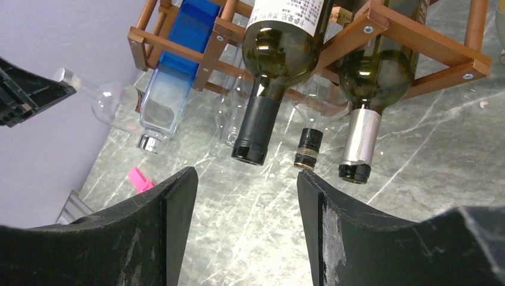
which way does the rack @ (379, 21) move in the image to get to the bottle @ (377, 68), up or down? down
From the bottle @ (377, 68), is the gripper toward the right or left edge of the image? left
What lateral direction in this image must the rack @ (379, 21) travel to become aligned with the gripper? left
